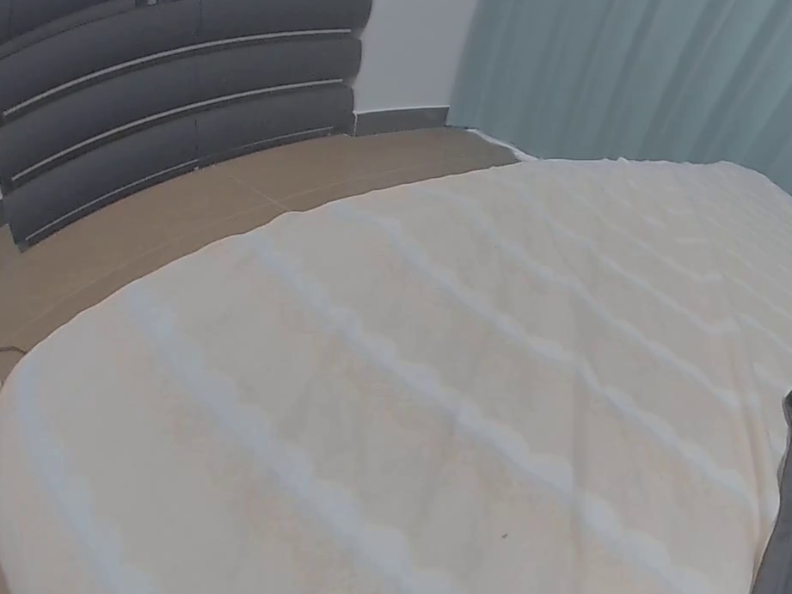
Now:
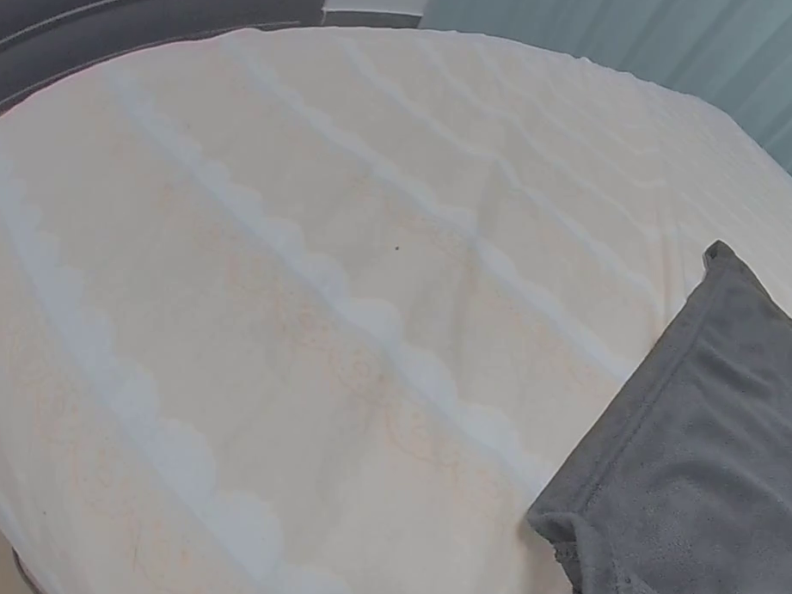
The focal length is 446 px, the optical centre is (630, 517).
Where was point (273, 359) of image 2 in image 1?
out of view
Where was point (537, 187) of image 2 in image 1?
[617, 384]
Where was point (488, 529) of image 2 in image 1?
out of view
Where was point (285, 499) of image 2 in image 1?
out of view
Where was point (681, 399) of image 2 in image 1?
out of view
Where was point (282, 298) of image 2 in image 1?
out of view
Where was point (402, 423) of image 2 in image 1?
out of view
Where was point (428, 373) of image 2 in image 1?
out of view
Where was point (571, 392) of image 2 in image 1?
out of view
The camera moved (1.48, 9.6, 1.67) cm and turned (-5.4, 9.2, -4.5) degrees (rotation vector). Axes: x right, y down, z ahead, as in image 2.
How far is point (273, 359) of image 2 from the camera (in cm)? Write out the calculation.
In image 1: out of view, so can't triangulate
Estimated depth ≈ 10.9 cm
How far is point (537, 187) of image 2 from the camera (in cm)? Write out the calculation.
In image 1: (617, 384)
Lens distortion: too large to triangulate
Estimated depth ≈ 23.2 cm
